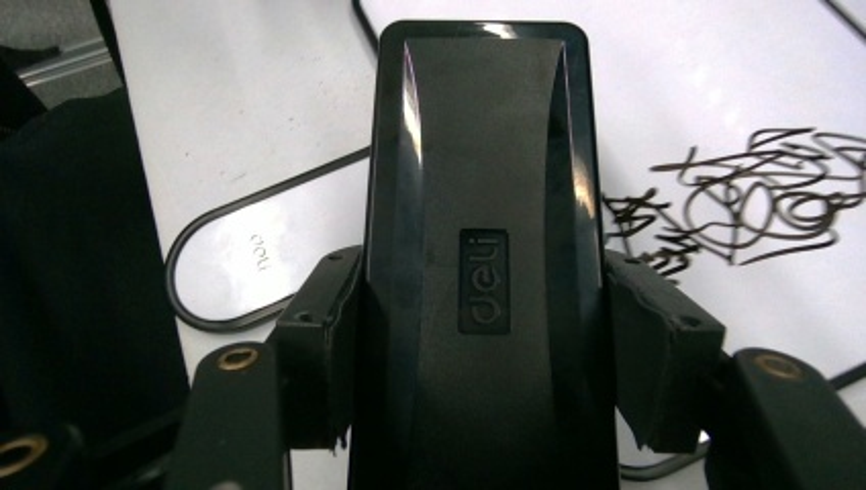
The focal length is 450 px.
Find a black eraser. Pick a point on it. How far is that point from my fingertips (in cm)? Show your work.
Where the fingertips would meet: pixel (467, 270), depth ≈ 11.2 cm
Black eraser: pixel (480, 256), depth ≈ 7.7 cm
Ahead = object depth - fingertip depth = 7.7 - 11.2 = -3.5 cm
Right of the fingertips ≈ 0.0 cm
Down from the fingertips ≈ -0.5 cm
Distance = √(ahead² + right² + down²) = √((-3.5)² + 0.0² + (-0.5)²) = 3.5 cm
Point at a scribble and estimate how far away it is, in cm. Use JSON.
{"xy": [756, 205], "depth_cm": 13.7}
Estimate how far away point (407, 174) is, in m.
0.082
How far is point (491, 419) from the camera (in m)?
0.070
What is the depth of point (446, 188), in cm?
8.1
